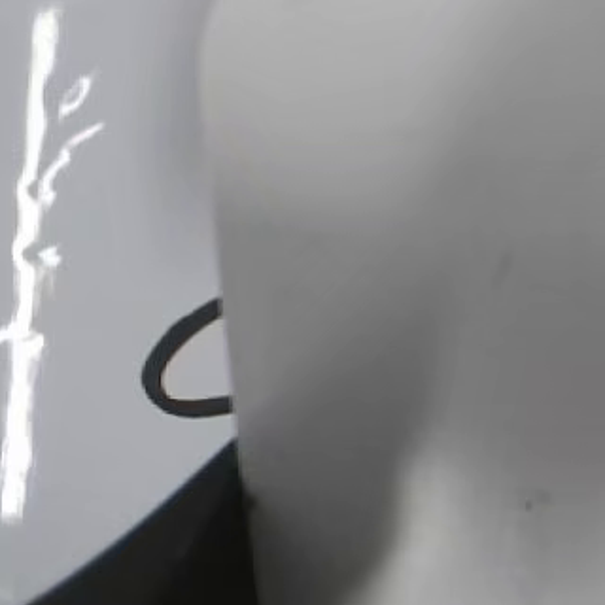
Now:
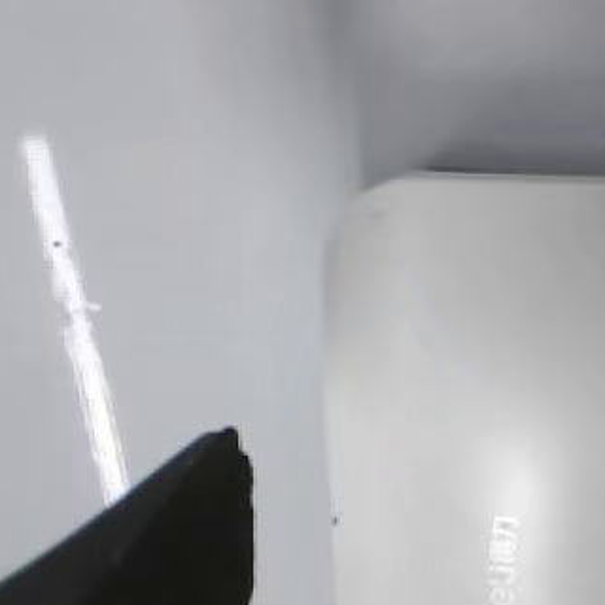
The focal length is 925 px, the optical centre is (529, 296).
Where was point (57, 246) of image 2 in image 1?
out of view
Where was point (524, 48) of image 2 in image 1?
out of view
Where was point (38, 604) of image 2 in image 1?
on the gripper
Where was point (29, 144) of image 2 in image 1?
out of view
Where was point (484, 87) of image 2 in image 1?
out of view
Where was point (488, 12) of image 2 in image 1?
out of view
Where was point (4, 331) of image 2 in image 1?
out of view
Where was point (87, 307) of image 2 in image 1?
out of view
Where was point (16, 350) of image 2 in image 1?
out of view
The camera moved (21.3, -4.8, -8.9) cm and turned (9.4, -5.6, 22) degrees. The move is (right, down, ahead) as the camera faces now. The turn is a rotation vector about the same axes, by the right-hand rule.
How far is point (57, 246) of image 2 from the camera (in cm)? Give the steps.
Match in image 1: out of view, so can't triangulate
Estimated depth ≈ 18.8 cm
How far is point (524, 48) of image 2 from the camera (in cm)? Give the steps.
Match in image 1: out of view, so can't triangulate
Estimated depth ≈ 16.6 cm
